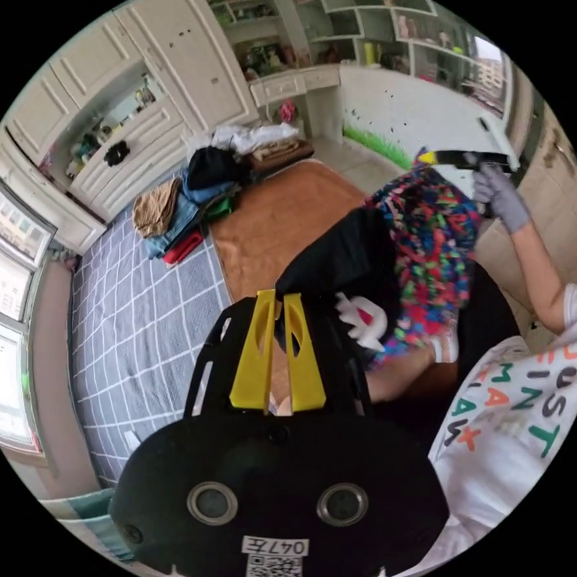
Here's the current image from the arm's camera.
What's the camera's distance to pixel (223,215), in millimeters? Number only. 1225
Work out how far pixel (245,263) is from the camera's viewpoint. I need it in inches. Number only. 40.9
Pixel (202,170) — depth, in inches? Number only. 40.2
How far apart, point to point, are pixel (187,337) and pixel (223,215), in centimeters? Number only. 86.5
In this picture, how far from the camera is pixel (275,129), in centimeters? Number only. 112.6
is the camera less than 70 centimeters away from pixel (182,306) no
